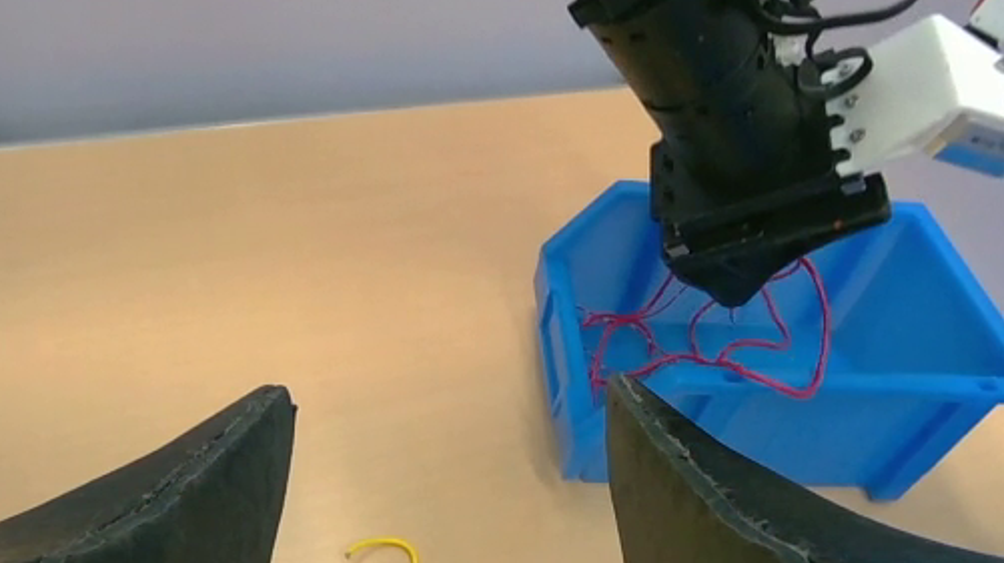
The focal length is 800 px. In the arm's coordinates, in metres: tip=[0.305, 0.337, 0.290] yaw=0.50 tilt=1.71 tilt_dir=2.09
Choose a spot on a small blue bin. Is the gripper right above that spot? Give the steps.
Small blue bin: at (926, 355)
Spot straight below the gripper: below the image
Offset right in the image ≈ 0.303 m
Offset up in the image ≈ 0.221 m
Image right, in the arm's axes = (cos(yaw), sin(yaw)) = (cos(0.50), sin(0.50)) = (0.878, 0.479)
Image up, in the arm's axes = (-sin(yaw), cos(yaw)) = (-0.479, 0.878)
Move = offset right × image right + offset up × image up = 0.303 × (0.878, 0.479) + 0.221 × (-0.479, 0.878) = (0.160, 0.339) m
Goal = tip + move = (0.305, 0.337) + (0.160, 0.339) = (0.465, 0.676) m
Distance to move = √(0.160² + 0.339²) = 0.375 m
Lined up (within 0.02 m)? 0.375 ≥ 0.02, so no
